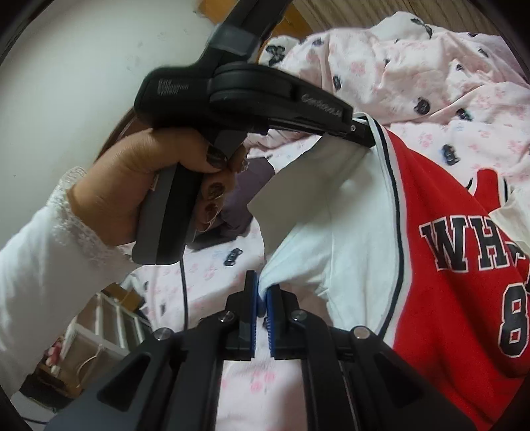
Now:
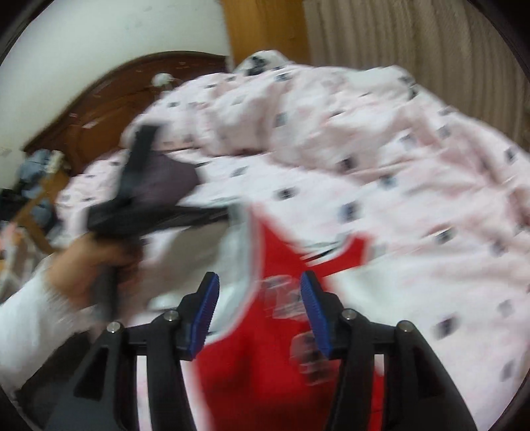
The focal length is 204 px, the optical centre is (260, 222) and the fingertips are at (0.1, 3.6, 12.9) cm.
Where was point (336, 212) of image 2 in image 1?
[437, 158]
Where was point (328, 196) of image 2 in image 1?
[421, 145]
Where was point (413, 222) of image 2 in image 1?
[504, 148]
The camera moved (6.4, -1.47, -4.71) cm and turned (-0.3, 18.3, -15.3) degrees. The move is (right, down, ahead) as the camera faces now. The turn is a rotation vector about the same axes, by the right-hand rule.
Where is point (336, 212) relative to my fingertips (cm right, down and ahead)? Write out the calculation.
In image 1: (437, 158)
Lens distortion: too large to triangulate
Estimated depth ≈ 30.0 cm
Right of the camera ≈ 11.8 cm
Down from the camera ≈ -1.6 cm
From the fingertips = (right, down, depth) − fingertips = (11.8, -1.6, 30.0) − (0.1, 3.6, 12.9) = (11.7, -5.2, 17.1) cm
Would closing now pinch that exact spot? no
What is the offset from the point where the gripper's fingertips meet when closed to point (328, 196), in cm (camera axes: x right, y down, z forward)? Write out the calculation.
In image 1: (421, 145)
Lens distortion: too large to triangulate
Estimated depth ≈ 32.3 cm
Right of the camera ≈ 11.4 cm
Down from the camera ≈ -4.3 cm
From the fingertips = (right, down, depth) − fingertips = (11.4, -4.3, 32.3) − (0.1, 3.6, 12.9) = (11.3, -7.9, 19.4) cm
Would closing now pinch that exact spot? no
